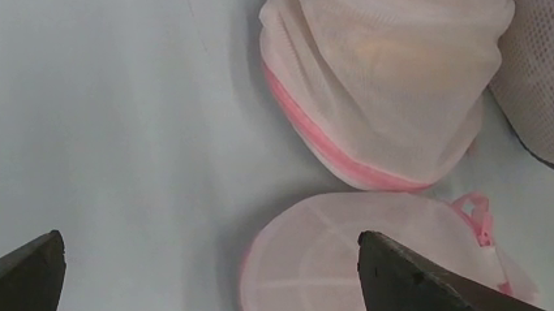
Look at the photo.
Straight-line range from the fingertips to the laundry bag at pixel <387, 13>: 20 cm.
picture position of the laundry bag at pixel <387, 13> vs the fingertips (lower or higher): Higher.
